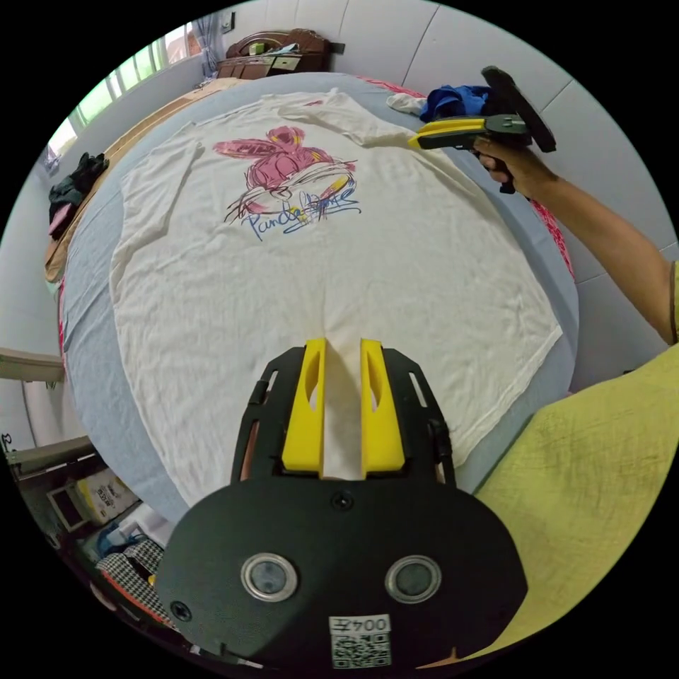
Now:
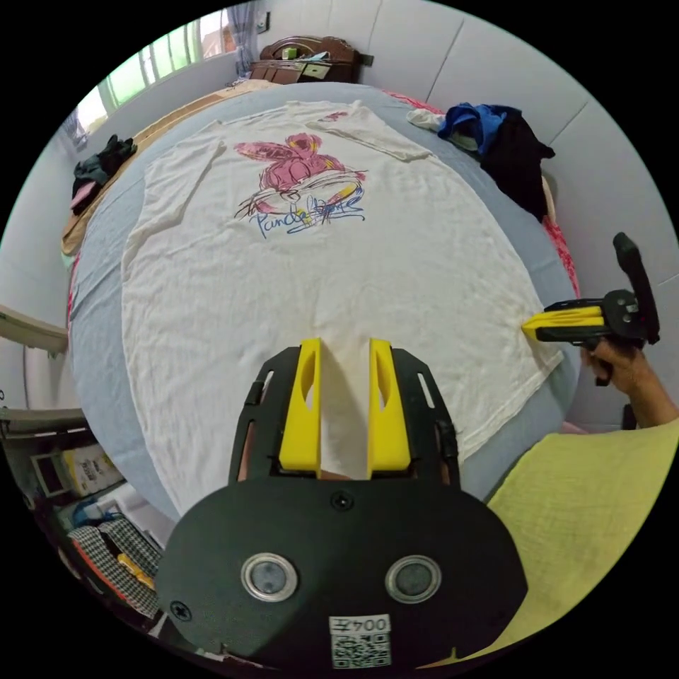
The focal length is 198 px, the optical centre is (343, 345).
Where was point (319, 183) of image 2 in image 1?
[309, 177]
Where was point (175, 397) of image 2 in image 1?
[189, 418]
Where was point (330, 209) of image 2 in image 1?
[325, 203]
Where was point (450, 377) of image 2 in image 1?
[460, 363]
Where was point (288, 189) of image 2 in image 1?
[278, 186]
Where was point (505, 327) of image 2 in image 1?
[506, 309]
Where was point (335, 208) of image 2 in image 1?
[330, 202]
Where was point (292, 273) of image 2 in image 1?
[295, 275]
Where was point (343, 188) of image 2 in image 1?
[334, 181]
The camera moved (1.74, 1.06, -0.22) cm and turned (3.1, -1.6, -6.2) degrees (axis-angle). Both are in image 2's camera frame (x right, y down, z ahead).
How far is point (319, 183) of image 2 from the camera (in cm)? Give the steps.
In image 1: (309, 177)
Lens distortion: too large to triangulate
Estimated depth ≈ 21.4 cm
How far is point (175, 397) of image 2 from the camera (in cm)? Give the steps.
In image 1: (189, 418)
Lens distortion: too large to triangulate
Estimated depth ≈ 15.6 cm
